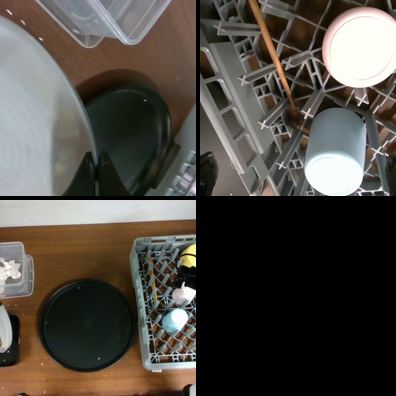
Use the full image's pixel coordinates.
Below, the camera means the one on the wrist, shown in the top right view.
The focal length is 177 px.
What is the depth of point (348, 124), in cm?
19.4
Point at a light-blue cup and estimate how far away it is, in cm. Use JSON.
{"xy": [334, 149], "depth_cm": 16.7}
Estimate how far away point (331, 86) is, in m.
0.24
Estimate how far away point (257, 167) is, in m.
0.24
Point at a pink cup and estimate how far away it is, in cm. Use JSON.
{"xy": [362, 46], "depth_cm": 12.8}
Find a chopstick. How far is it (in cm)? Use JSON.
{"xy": [272, 54], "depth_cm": 23.2}
